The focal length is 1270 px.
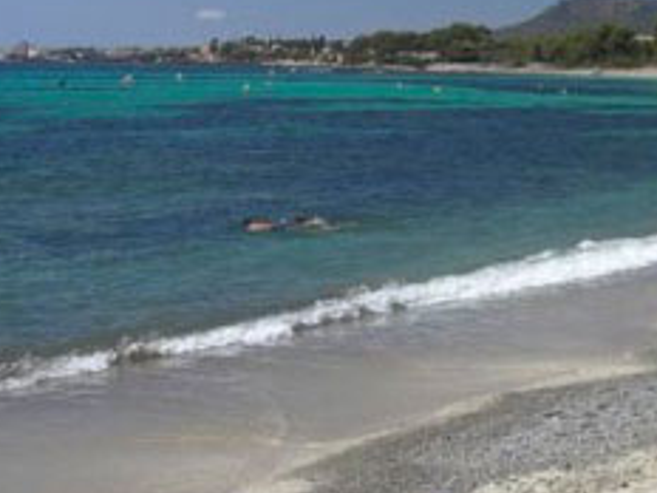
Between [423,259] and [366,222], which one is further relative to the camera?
[366,222]

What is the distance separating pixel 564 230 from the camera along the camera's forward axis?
28.0 metres

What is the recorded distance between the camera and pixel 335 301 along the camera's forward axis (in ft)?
63.6

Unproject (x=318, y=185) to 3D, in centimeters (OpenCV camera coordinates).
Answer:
(-28, -189, 3947)

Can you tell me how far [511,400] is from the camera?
13.4 metres

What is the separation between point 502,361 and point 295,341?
295 cm

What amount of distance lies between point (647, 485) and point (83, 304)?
11761 millimetres

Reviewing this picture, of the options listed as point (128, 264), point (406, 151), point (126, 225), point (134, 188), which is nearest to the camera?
point (128, 264)

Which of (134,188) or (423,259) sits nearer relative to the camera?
(423,259)

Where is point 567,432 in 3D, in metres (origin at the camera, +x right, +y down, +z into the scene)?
(2.25, 1.74, 11.87)

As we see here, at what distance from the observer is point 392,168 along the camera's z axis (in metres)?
45.7

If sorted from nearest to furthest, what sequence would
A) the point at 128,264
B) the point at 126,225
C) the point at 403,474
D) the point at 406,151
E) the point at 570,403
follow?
the point at 403,474, the point at 570,403, the point at 128,264, the point at 126,225, the point at 406,151

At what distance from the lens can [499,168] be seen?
45.8 m

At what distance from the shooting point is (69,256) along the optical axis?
24608mm

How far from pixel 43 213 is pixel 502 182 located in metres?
15.1

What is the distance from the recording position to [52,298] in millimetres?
20135

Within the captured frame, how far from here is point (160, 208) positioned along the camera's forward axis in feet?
108

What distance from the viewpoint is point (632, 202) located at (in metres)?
33.8

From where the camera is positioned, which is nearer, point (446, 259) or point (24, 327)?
point (24, 327)

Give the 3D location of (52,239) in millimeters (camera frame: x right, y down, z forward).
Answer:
(-5752, -159, 27067)

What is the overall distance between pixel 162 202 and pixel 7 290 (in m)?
13.5

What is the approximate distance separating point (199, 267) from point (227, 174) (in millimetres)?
20576

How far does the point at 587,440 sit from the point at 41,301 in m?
10.9
